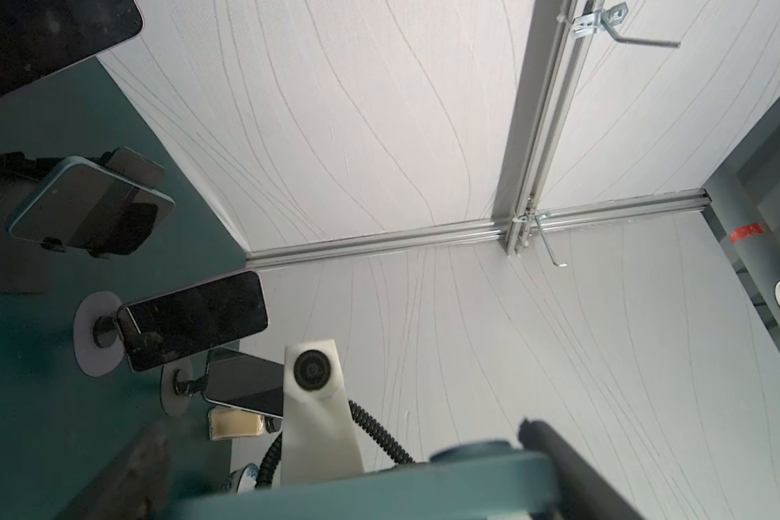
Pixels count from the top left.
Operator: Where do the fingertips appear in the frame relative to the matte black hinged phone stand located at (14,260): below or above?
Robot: below
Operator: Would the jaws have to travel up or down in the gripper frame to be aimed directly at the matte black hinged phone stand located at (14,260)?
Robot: down
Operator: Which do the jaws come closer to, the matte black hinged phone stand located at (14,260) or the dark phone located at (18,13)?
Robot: the dark phone
